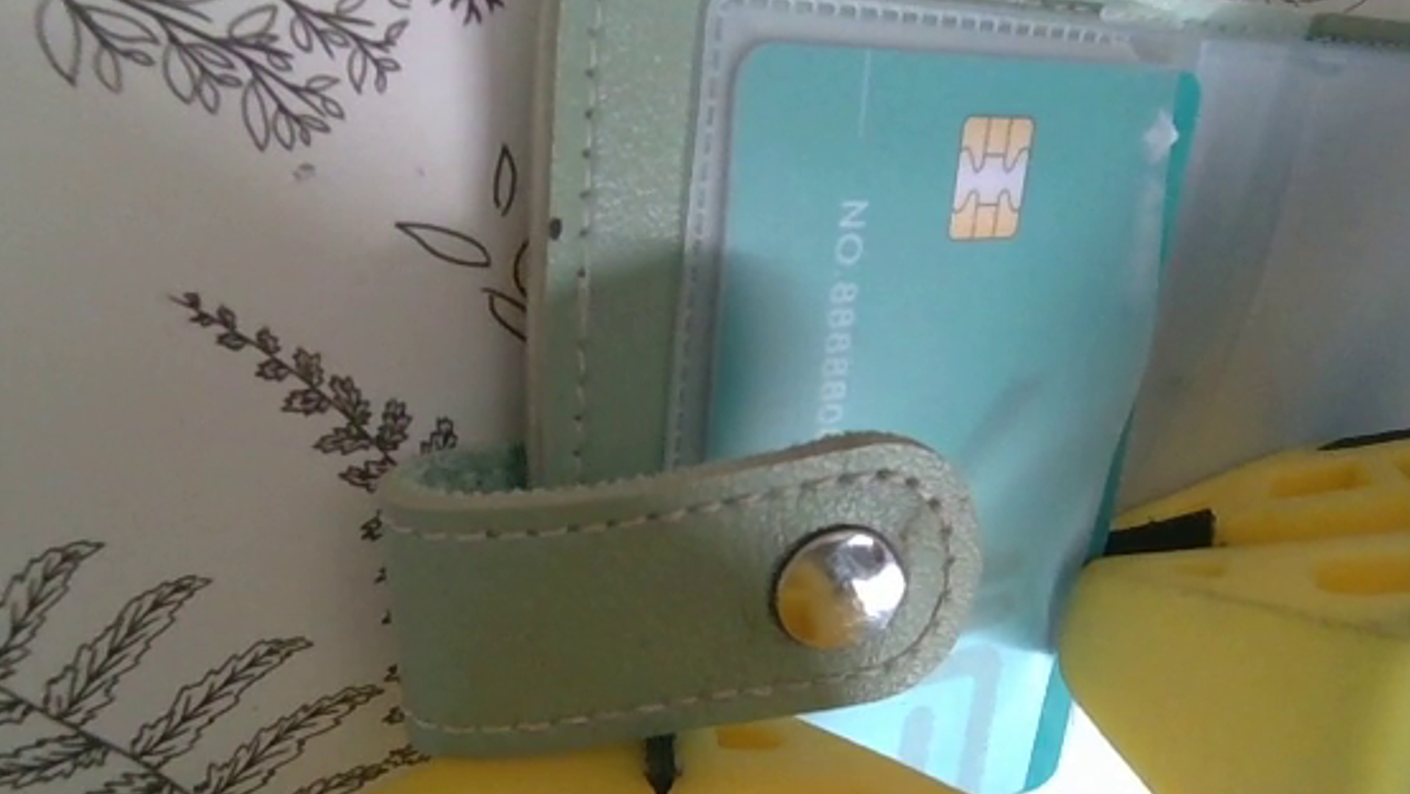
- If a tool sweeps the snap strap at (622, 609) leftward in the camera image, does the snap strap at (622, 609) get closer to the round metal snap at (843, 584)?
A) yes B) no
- B
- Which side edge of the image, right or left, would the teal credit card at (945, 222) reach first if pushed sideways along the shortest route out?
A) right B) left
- A
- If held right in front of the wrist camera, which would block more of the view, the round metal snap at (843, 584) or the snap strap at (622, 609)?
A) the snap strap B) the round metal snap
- A
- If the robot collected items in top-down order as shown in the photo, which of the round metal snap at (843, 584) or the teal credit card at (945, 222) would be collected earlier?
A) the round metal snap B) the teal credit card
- B
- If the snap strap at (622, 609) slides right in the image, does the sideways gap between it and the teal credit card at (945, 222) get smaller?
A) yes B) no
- A
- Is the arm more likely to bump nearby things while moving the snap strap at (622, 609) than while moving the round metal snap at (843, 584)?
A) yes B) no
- A
